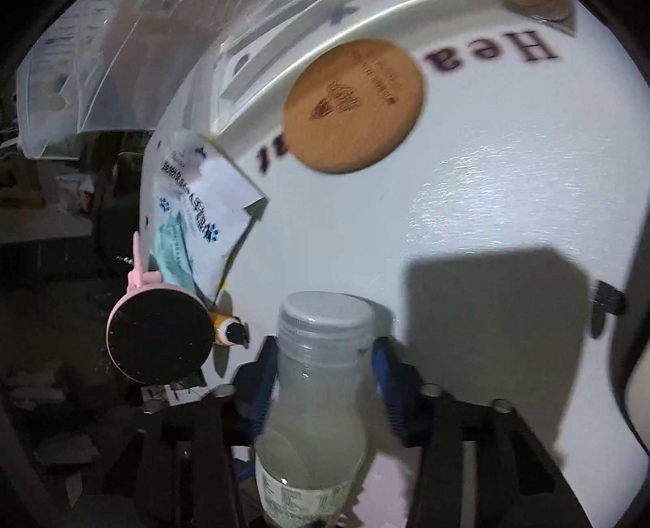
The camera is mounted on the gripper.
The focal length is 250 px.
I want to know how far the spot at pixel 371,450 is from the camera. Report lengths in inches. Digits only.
5.3
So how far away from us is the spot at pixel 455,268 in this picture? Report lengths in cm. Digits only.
10.1
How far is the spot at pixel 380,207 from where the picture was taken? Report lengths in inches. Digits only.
4.7
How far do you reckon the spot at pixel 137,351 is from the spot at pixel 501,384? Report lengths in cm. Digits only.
23.9
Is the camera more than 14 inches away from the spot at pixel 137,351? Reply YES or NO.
NO
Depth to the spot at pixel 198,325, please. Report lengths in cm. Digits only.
18.3
